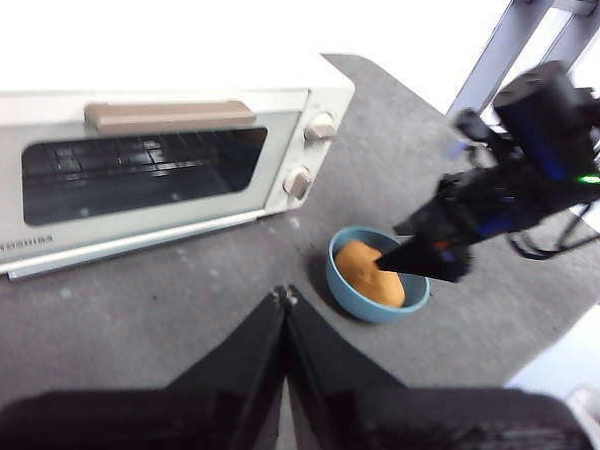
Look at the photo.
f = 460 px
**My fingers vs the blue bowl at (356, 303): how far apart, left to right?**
right by 7.5 centimeters

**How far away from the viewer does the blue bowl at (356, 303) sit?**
about 48.5 centimeters

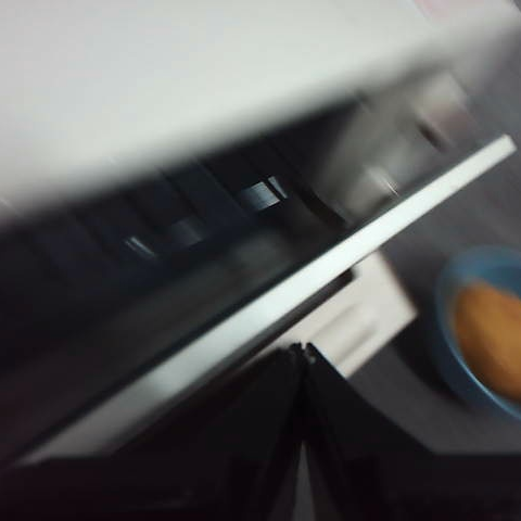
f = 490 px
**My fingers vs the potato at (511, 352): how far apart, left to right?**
right by 13.3 centimeters

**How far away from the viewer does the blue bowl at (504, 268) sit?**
about 35.7 centimeters

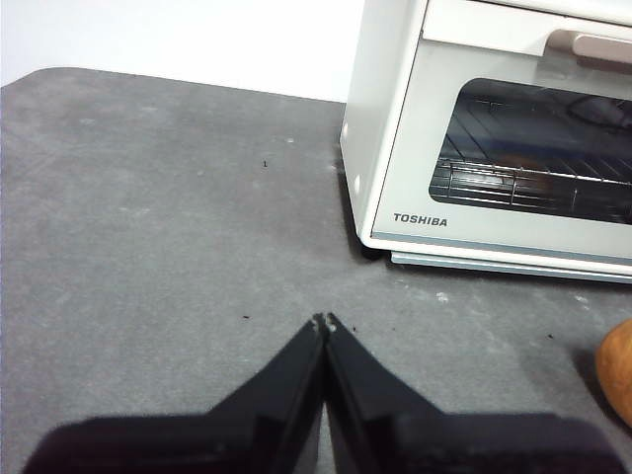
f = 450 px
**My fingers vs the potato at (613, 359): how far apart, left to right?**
right by 17.2 centimeters

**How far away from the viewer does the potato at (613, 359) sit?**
about 26.8 centimeters

